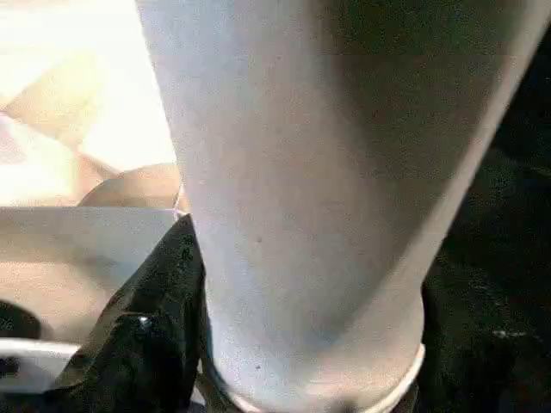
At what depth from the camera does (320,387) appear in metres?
0.078

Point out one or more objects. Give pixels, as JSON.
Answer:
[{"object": "tilted leg", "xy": [300, 171]}]

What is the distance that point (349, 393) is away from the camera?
0.079 m
